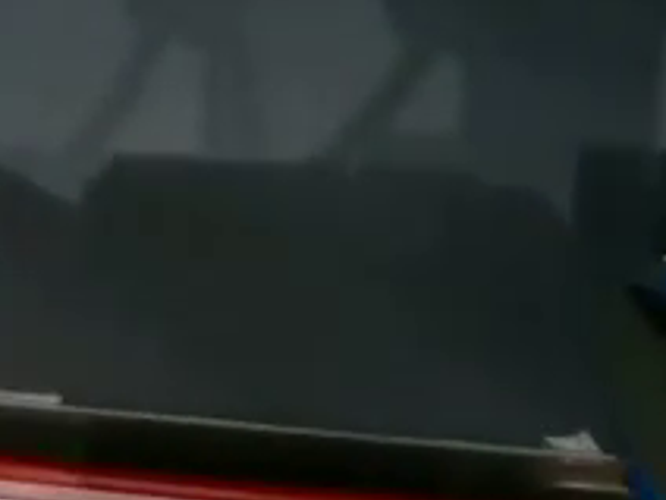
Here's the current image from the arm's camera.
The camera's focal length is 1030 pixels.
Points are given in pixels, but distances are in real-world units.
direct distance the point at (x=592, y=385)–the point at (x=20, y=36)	11 centimetres
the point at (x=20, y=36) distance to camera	17 centimetres
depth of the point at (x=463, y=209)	17 centimetres
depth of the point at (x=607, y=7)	17 centimetres
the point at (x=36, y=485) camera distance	17 centimetres
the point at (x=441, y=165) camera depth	17 centimetres
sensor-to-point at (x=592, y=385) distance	18 centimetres
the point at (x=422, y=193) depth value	17 centimetres
